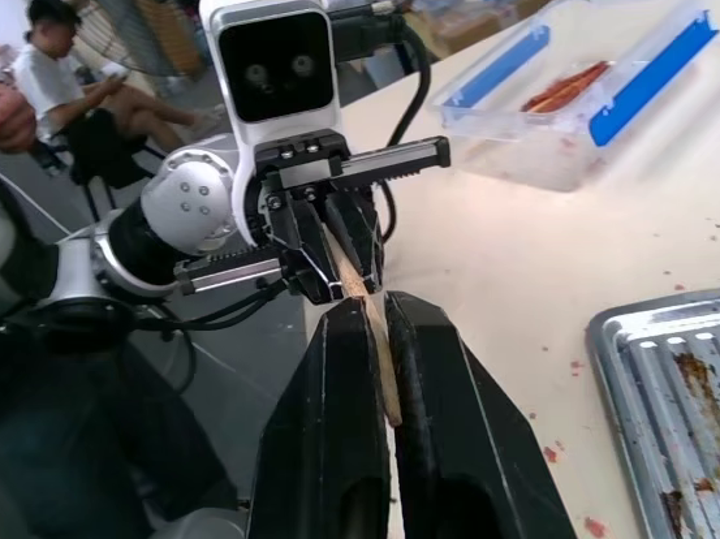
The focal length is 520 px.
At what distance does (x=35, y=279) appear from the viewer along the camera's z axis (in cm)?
29.9

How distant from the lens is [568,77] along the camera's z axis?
493mm

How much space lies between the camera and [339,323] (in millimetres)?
79

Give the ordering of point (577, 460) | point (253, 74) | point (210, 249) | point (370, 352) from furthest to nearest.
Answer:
1. point (210, 249)
2. point (577, 460)
3. point (253, 74)
4. point (370, 352)

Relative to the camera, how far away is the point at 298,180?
0.193 meters

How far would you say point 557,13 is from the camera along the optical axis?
1.695 ft

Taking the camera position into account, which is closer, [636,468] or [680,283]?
[636,468]

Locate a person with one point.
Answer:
(54, 42)

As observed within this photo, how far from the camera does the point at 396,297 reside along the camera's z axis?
0.285 ft

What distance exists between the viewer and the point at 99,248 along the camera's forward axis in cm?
31.3

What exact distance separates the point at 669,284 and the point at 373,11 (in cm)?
21.1

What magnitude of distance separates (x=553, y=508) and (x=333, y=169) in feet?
0.504

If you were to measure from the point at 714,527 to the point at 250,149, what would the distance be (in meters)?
0.233

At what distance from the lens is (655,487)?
0.210 meters

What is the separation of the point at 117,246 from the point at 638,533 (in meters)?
0.305

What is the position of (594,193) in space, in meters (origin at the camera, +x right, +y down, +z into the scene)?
(0.165, -0.054, 0.361)

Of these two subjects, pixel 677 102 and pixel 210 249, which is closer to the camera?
pixel 210 249

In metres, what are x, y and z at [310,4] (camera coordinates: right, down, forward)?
(-0.017, -0.090, 0.172)
